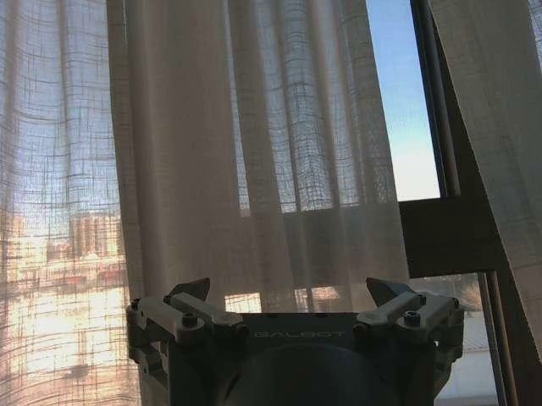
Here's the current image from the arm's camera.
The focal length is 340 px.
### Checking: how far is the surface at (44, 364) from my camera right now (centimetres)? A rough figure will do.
~63 cm

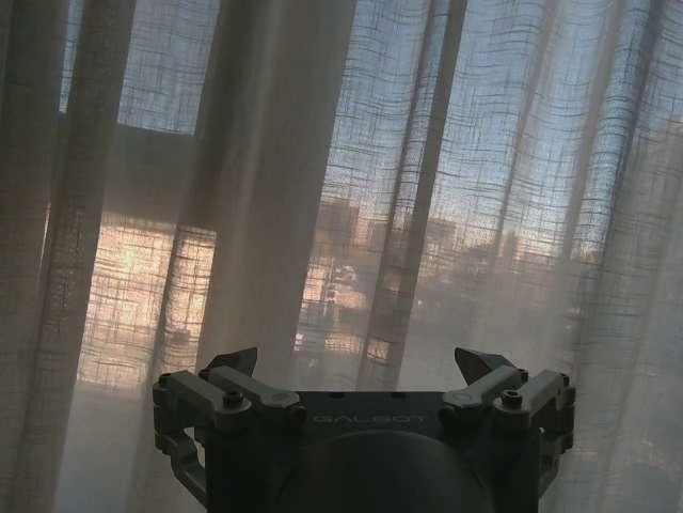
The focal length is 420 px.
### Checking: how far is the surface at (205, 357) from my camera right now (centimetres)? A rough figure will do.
~62 cm

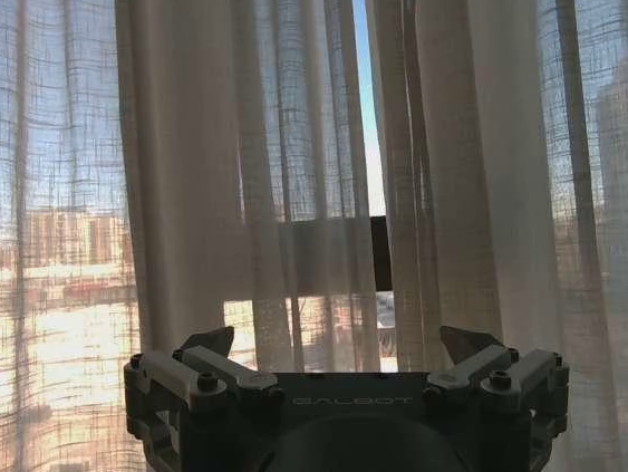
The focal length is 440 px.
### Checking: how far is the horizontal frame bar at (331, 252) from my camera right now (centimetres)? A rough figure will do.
~69 cm

